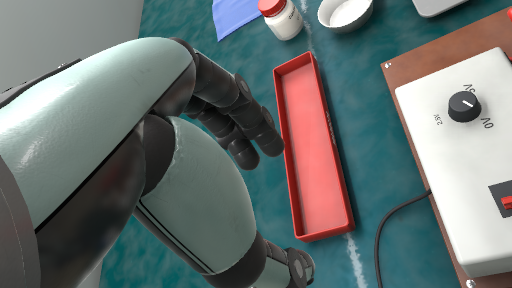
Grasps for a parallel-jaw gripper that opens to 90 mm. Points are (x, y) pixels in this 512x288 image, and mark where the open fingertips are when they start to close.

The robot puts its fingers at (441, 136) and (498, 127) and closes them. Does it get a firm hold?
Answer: No

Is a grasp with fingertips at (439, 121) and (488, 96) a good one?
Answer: Yes

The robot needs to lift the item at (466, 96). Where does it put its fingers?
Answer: [[437, 115], [491, 103]]

